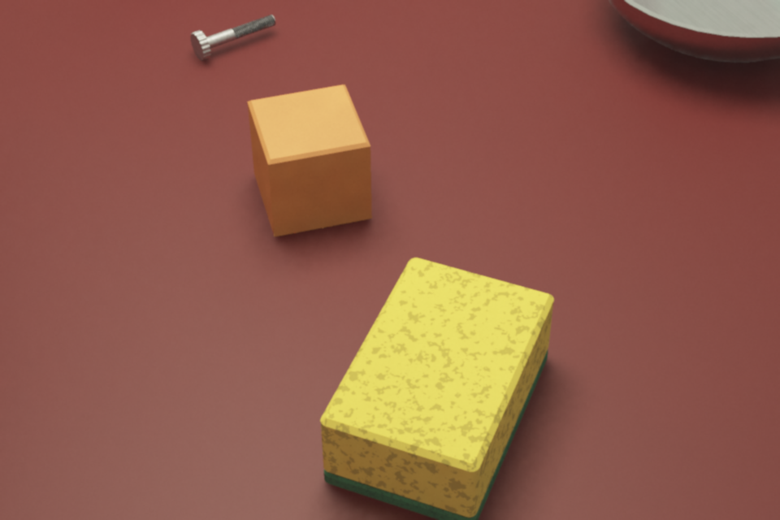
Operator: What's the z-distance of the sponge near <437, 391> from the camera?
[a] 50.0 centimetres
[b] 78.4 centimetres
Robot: a
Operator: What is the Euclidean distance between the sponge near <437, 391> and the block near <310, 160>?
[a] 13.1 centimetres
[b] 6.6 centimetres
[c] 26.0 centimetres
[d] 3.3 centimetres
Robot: a
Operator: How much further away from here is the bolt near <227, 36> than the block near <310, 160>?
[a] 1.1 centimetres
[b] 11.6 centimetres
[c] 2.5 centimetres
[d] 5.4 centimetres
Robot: b
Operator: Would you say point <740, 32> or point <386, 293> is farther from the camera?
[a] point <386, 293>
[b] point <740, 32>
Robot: b
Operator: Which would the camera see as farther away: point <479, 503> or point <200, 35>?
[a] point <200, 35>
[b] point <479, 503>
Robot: a
